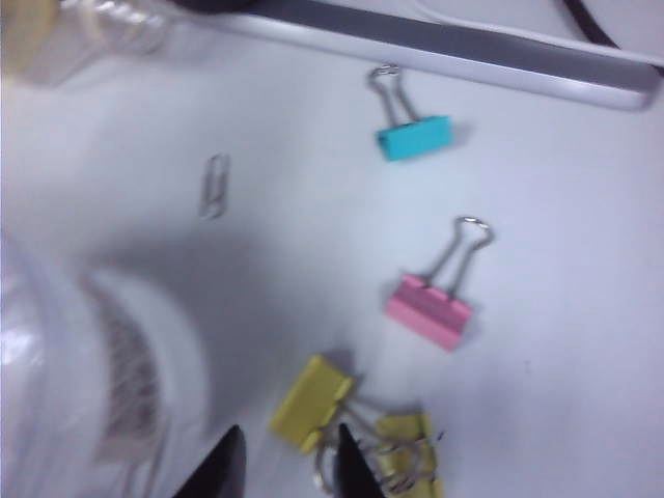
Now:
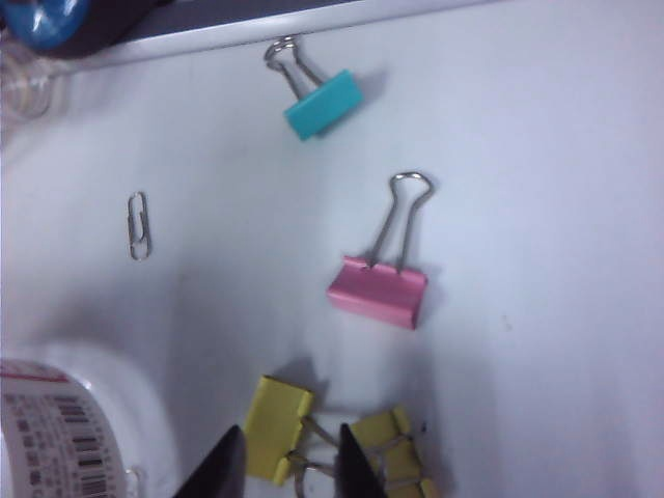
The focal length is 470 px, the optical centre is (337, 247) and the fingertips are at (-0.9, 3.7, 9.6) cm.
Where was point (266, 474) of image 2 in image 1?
[296, 440]
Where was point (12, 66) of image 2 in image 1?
out of view
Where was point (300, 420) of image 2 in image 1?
[334, 403]
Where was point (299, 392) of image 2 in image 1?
[340, 378]
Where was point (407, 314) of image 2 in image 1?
[448, 337]
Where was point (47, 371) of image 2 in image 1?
[97, 293]
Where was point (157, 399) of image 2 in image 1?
[200, 349]
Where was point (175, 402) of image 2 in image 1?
[218, 356]
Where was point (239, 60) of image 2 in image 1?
[343, 69]
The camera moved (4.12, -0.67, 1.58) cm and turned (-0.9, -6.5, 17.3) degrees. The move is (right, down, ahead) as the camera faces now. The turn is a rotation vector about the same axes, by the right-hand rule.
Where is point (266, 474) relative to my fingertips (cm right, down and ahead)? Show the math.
Match in image 1: (296, 440)
Lens distortion: small
Corrected for the turn = (296, 440) rotated by (0.9, 6.5, -17.3) degrees = (407, 428)
Disparity in x = 407 − 266 = 141 px
Pixels from centre = 407 − 337 = 70 px
Depth = (focal length × move right − pixels from centre × move ahead) ÷ disparity = (470 × 4.12 − 70 × 1.58) ÷ 141 = (1936.4 − 110.6) ÷ 141 = 1825.8 ÷ 141 = 12.9 cm
Right of the camera = (x − centre x) × depth ÷ focal length = (266 − 337) × 12.9 ÷ 470 = -1.9 cm
Down from the camera = (y − centre y) × depth ÷ focal length = (474 − 247) × 12.9 ÷ 470 = 6.2 cm
From the fingertips = (right, down, depth) − fingertips = (-1.9, 6.2, 12.9) − (-0.9, 3.7, 9.6) = (-1.0, 2.5, 3.3) cm
Between the fingers? no
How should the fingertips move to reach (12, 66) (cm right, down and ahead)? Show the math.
Match in image 1: out of view, so can't triangulate
Depth ≈ 18.0 cm
Right of the camera = (x − centre x) × depth ÷ focal length = (12 − 337) × 18.0 ÷ 470 = -12.4 cm
Down from the camera = (y − centre y) × depth ÷ focal length = (66 − 247) × 18.0 ÷ 470 = -6.9 cm
From the fingertips = (right, down, depth) − fingertips = (-12.4, -6.9, 18.0) − (-0.9, 3.7, 9.6) = (-11.5, -10.6, 8.4) cm
Between the fingers? no
